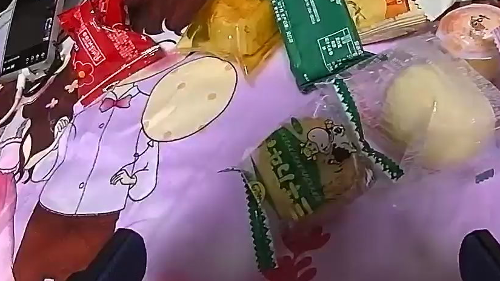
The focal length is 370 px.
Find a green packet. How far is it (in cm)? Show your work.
Pixel: (317, 28)
Opposite edges: (281, 34), (347, 8)
Size in pixels = sqrt((347 - 281)**2 + (34 - 8)**2) = 71 px
Real size ~ 4.0 cm
Distance = focal length * real size / size in pixels = 370 * 4.0 / 71 = 20.8 cm
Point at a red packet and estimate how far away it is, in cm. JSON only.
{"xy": [108, 52], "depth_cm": 23.4}
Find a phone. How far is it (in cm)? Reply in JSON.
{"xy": [30, 42], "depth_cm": 27.7}
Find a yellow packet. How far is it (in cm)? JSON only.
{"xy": [236, 25], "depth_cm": 21.2}
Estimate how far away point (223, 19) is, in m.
0.213
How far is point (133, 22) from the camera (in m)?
0.283
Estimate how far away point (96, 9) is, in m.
0.234
